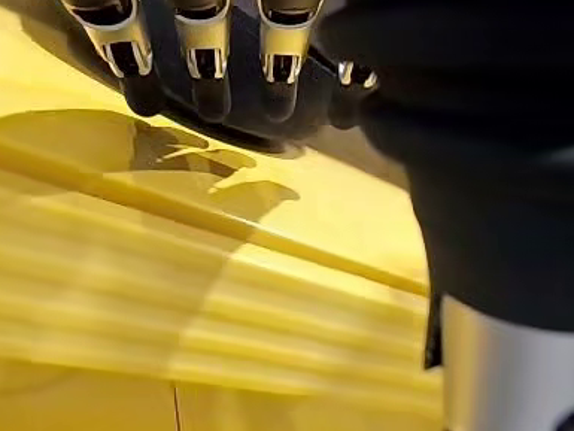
**Estimate the distance from the camera to the spot at pixel <462, 228>. Roughly is fine. Reply in plain English.**
From the lens, the spot at pixel <462, 228> is about 6 centimeters away.

**Compute the norm of the vector from the spot at pixel <137, 91> to the spot at pixel <558, 237>. Roughly is fine. Reply in plain English.**
The straight-line distance between the spot at pixel <137, 91> and the spot at pixel <558, 237> is 13 centimeters.

**what is distance of the spot at pixel <550, 340> to the camera
Roughly is fine. Reply in plain English.**
Seen from the camera, the spot at pixel <550, 340> lies at a depth of 6 centimeters.

**Find the depth of the spot at pixel <419, 257>. Roughly is fine. Reply in plain English.**
The distance between the camera and the spot at pixel <419, 257> comes out to 18 centimeters.

**Tell me the distance from the viewpoint to the spot at pixel <190, 194>. Roughly is fine. Reply in plain English.**
The depth of the spot at pixel <190, 194> is 13 centimeters.

**what depth is the spot at pixel <131, 2> at
Roughly is fine. Reply in plain English.**
In this image, the depth of the spot at pixel <131, 2> is roughly 12 centimeters.

**What depth would a depth sensor at the camera report for the spot at pixel <137, 91>? Roughly is fine. Reply in plain English.**
The camera is separated from the spot at pixel <137, 91> by 15 centimeters.

**Depth estimate for the spot at pixel <558, 237>, please. Roughly is fine. Reply in plain English.**
The z-distance from the camera to the spot at pixel <558, 237> is 6 centimeters.

